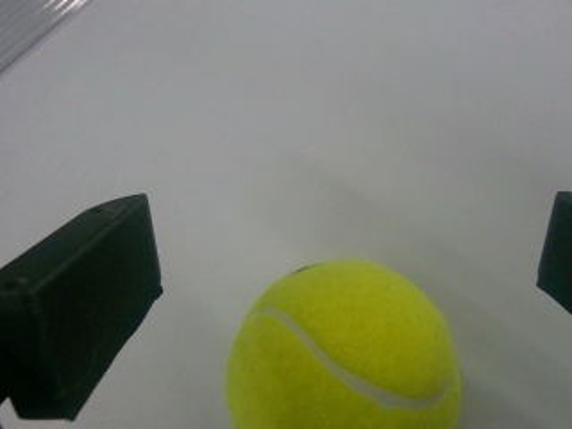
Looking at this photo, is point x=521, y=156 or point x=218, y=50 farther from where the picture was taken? point x=218, y=50
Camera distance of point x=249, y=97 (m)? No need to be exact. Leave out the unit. 0.22
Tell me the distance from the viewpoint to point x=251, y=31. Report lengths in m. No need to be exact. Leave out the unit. 0.24
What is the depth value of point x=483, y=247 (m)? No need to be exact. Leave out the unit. 0.15
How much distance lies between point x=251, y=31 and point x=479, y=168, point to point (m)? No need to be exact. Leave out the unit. 0.16
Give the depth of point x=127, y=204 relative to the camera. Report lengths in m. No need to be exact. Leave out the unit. 0.08
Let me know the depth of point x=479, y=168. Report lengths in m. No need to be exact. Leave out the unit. 0.16
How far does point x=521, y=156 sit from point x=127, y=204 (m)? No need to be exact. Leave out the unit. 0.16
